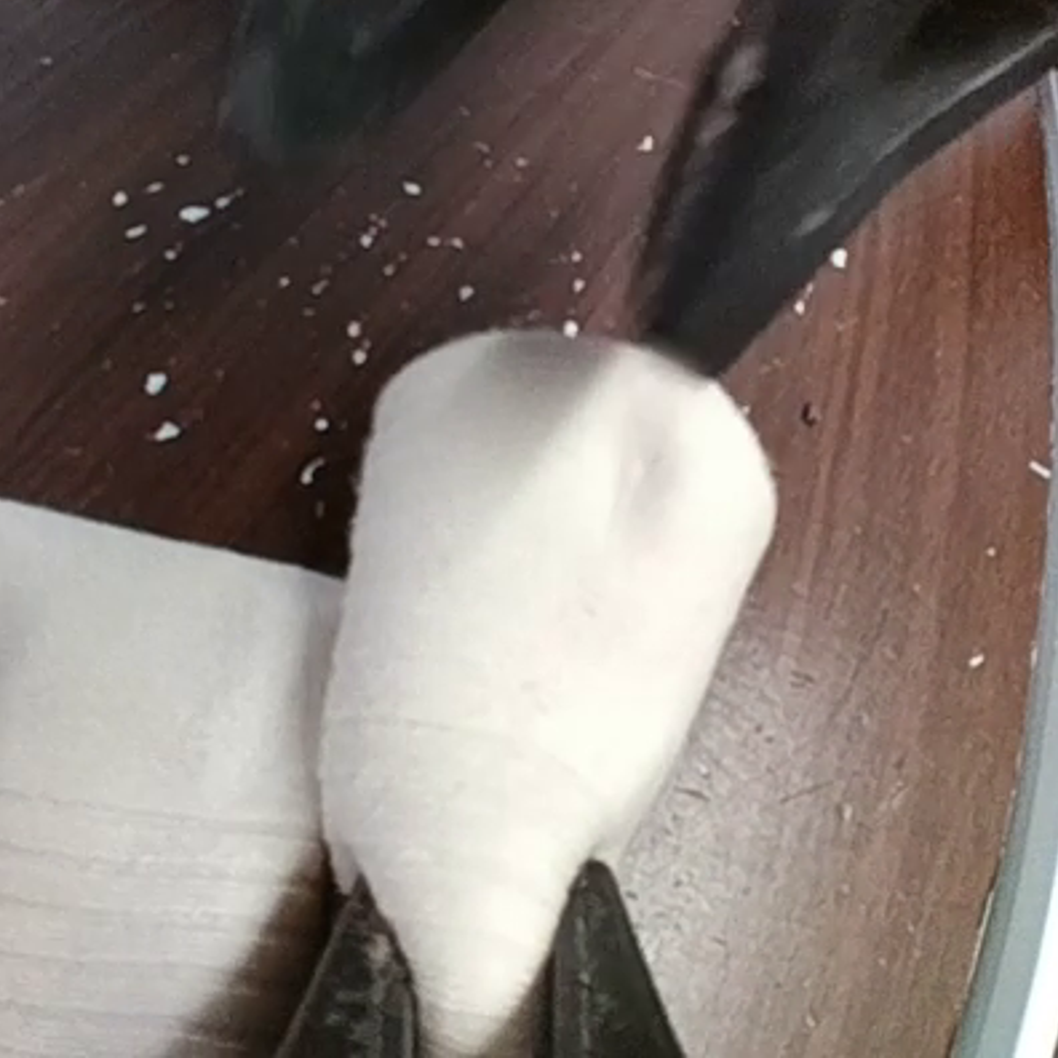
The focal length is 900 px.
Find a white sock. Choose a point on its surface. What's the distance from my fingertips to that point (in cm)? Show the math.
Where the fingertips would meet: pixel (481, 900), depth: about 9.3 cm
White sock: pixel (565, 522), depth: about 9.5 cm
Ahead = object depth - fingertip depth = 9.5 - 9.3 = 0.2 cm
Right of the fingertips: about 0.9 cm
Down from the fingertips: about -4.4 cm
Total distance = sqrt(ahead^2 + right^2 + down^2) = sqrt(0.2^2 + 0.9^2 + (-4.4)^2) = 4.5 cm
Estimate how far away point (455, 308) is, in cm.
16.2
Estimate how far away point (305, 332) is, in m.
0.152
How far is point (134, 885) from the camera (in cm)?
8.7
